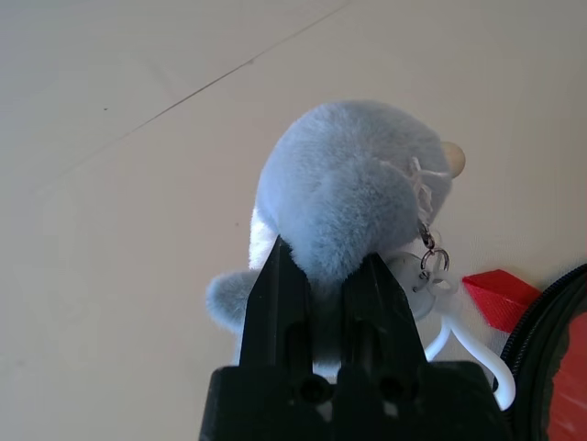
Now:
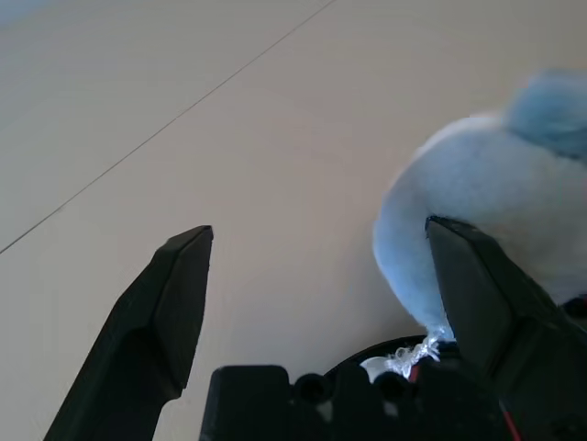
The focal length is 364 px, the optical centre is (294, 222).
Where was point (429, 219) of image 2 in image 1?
moved
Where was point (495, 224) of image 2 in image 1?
moved
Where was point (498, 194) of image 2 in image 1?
moved
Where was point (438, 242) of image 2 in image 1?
on the gripper
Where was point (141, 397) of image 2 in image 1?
on the gripper
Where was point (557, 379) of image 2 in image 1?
on the gripper
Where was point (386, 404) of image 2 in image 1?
on the gripper
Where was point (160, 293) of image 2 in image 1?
on the gripper
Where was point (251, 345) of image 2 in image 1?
[499, 222]
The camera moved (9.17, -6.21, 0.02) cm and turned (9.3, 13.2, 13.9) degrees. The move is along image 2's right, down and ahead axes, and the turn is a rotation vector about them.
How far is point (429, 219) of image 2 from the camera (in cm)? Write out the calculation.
Match in image 1: it moved, so can't triangulate
Estimated depth ~ 12.3 cm
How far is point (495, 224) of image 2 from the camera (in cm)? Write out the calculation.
Match in image 1: it moved, so can't triangulate
Estimated depth ~ 11.6 cm
